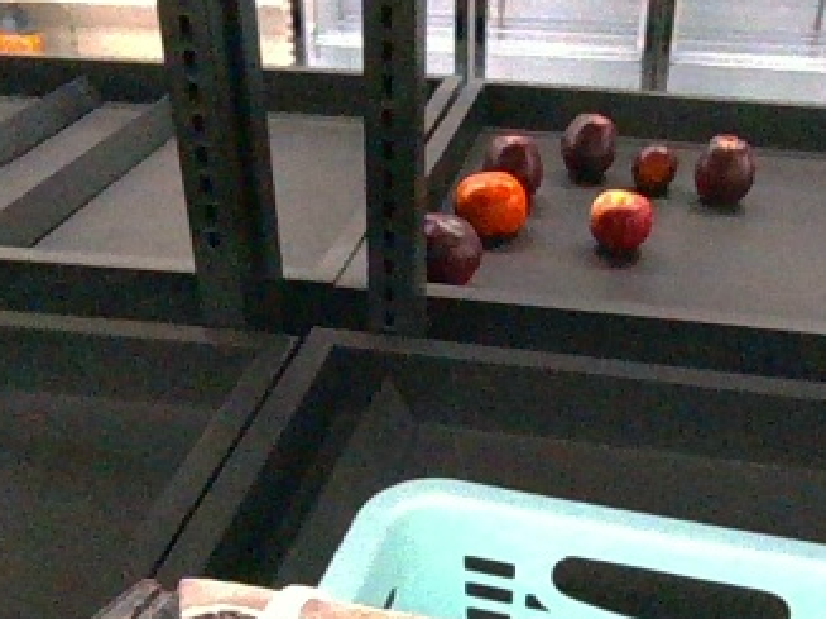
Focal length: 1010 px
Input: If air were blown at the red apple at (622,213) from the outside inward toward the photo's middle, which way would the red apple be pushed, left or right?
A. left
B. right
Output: A. left
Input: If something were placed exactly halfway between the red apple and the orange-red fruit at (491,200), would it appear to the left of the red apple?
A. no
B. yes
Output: B. yes
